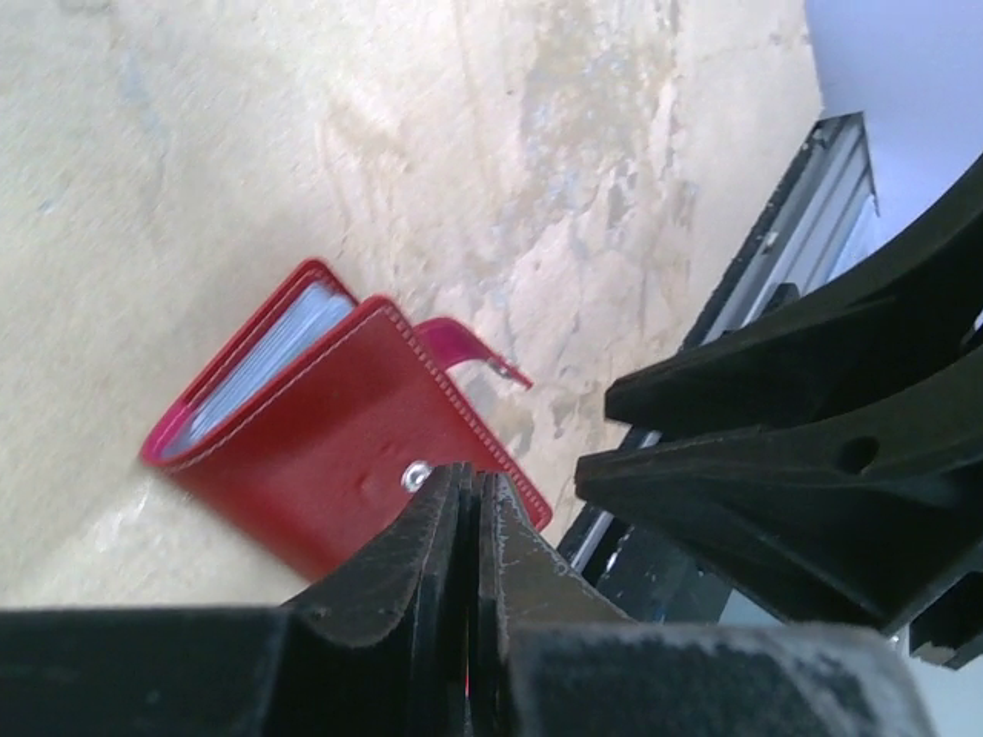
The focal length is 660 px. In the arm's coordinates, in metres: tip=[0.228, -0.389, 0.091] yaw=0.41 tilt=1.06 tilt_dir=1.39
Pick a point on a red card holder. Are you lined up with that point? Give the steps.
Red card holder: at (301, 467)
Spot straight below the gripper: (359, 456)
Offset right in the image ≈ -0.014 m
Offset up in the image ≈ -0.003 m
Image right, in the arm's axes = (cos(yaw), sin(yaw)) = (cos(0.41), sin(0.41)) = (0.917, 0.399)
Image up, in the arm's axes = (-sin(yaw), cos(yaw)) = (-0.399, 0.917)
Move = offset right × image right + offset up × image up = -0.014 × (0.917, 0.399) + (-0.003) × (-0.399, 0.917) = (-0.012, -0.008) m
New position = tip + move = (0.228, -0.389) + (-0.012, -0.008) = (0.216, -0.397) m
Distance to move = √((-0.012)² + (-0.008)²) = 0.014 m
Lined up (within 0.02 m)? 0.014 < 0.02, so yes
